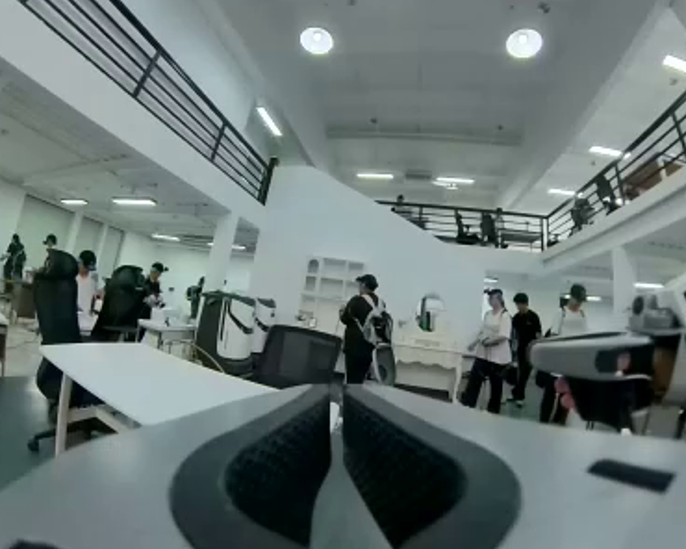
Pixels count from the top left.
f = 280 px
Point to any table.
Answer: (152, 379)
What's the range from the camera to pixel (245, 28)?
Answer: about 343 cm
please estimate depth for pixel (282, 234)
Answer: about 500 cm
